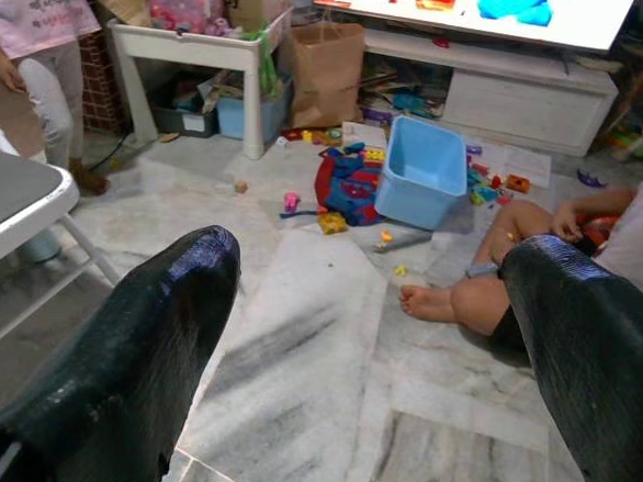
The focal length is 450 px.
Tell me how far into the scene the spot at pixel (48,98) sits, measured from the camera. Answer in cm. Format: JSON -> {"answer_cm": 114.7}
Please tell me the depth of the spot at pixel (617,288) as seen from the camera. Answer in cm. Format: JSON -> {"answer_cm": 7.1}
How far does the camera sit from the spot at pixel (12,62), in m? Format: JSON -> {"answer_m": 1.068}
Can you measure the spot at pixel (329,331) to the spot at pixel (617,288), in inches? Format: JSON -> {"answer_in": 39.6}
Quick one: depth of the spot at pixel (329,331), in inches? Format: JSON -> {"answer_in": 41.6}
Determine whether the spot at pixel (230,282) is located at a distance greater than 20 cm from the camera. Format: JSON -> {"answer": false}
